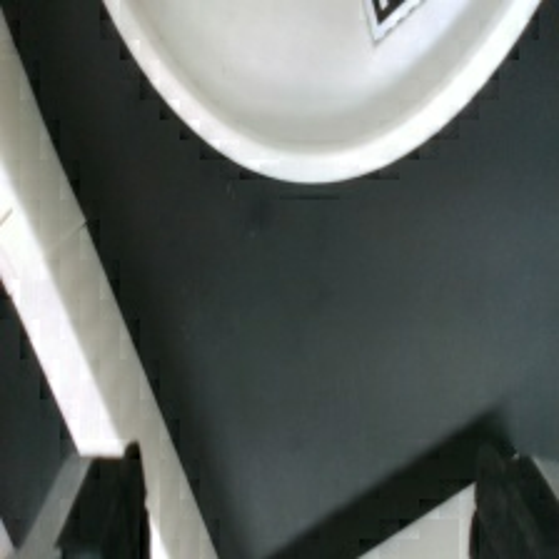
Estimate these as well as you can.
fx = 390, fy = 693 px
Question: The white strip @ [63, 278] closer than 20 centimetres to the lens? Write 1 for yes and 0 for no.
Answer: 1

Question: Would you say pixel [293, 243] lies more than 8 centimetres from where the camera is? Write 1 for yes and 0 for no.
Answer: 1

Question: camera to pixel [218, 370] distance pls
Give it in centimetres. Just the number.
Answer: 19.7

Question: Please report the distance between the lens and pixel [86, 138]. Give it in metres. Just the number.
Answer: 0.181

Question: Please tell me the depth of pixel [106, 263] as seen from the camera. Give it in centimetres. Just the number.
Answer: 19.2

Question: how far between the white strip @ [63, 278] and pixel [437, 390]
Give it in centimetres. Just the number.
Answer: 17.0

